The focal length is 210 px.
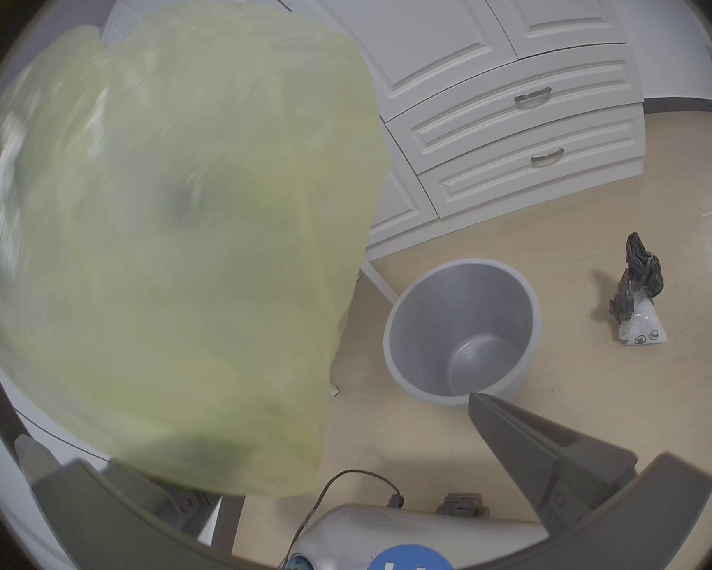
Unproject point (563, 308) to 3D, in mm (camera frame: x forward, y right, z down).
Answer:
(350, 462, 50)

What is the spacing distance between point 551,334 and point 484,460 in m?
0.29

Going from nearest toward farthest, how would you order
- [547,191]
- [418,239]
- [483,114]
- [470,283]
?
[470,283]
[483,114]
[547,191]
[418,239]

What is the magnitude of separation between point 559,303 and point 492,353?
19.8 centimetres

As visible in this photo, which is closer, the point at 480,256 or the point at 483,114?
the point at 483,114

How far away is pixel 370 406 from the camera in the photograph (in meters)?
0.53

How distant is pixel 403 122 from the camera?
493mm

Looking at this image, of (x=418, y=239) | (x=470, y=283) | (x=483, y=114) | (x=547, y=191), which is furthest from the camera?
(x=418, y=239)

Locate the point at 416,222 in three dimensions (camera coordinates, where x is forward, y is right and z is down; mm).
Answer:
(747, 220, -230)

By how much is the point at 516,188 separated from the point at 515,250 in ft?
0.69

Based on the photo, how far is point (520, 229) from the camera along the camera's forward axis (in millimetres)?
551

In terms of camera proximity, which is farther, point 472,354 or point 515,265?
point 515,265

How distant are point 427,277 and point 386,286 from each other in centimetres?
20.5

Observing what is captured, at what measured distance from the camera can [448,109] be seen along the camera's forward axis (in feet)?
1.43

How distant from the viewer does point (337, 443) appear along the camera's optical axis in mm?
508

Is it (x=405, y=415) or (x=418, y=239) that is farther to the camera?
(x=418, y=239)

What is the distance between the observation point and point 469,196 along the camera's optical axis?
0.61 metres

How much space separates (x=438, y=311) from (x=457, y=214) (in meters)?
0.46

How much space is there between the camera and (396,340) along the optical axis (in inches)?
13.45

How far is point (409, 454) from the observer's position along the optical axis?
384 mm

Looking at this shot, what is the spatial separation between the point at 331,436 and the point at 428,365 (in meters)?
0.38

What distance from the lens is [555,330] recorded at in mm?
341

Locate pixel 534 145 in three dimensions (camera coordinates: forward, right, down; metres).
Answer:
(0.419, 0.498, -0.402)
